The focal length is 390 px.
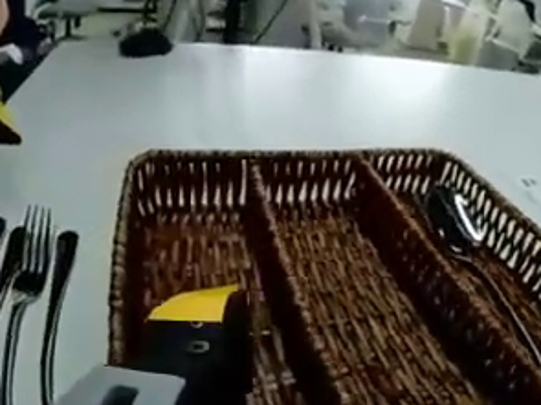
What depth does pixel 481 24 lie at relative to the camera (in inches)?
101.51

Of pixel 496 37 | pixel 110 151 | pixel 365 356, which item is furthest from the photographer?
pixel 496 37

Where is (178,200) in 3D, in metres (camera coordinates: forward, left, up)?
(0.278, 0.067, -0.001)

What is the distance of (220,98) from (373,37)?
247.7 cm

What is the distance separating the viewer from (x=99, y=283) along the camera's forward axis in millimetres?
229

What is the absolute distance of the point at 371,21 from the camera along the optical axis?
99.17 inches

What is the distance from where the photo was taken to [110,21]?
291.5 cm

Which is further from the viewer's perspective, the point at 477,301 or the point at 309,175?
the point at 309,175

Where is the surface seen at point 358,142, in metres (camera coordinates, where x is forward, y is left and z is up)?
(0.420, -0.097, 0.067)

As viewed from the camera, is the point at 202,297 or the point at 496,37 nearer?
the point at 202,297

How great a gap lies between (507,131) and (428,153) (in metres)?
0.294

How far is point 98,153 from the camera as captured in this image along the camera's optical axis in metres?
0.346

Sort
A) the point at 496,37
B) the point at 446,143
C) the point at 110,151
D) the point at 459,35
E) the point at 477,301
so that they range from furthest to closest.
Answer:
the point at 459,35, the point at 496,37, the point at 446,143, the point at 110,151, the point at 477,301

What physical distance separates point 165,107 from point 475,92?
55.6 centimetres

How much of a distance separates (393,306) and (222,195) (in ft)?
0.455

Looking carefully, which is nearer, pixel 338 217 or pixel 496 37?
pixel 338 217

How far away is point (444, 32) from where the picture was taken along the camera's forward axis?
2.955m

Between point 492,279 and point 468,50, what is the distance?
3199mm

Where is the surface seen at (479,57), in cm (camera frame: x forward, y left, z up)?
(267.6, -166.8, 118.1)

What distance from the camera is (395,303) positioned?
22.5cm

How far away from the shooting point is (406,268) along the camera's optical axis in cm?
23.1

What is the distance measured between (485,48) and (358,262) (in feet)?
10.349

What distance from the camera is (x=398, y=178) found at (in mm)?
301
